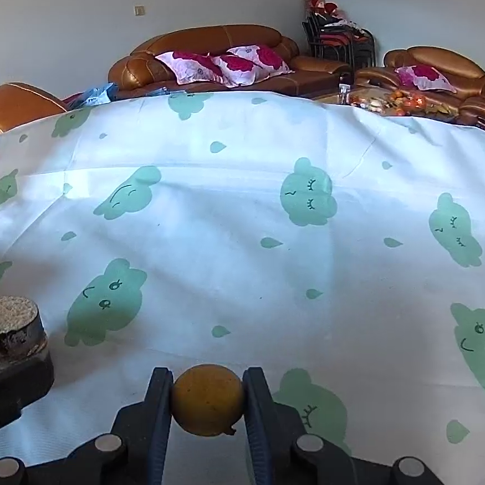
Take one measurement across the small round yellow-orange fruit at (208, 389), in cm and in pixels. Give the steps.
Real size ≈ 2.4 cm
Endpoints: (208, 364), (208, 437)
Size in pixels = 437 − 364 = 73 px
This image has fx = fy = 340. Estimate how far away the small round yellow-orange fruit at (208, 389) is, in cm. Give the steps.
Distance = focal length × real size / size in pixels = 340 × 2.4 / 73 = 11.2 cm
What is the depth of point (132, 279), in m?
0.20
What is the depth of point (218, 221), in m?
0.23
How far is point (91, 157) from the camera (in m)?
0.30
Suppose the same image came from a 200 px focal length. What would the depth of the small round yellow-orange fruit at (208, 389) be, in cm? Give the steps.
Distance = focal length × real size / size in pixels = 200 × 2.4 / 73 = 6.6 cm
